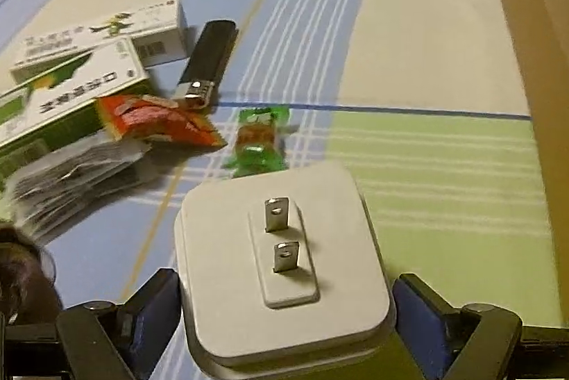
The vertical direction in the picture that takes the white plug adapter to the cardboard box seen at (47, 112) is up.
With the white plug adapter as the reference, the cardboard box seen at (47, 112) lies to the left in the picture.
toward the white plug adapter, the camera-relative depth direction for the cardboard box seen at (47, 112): closer
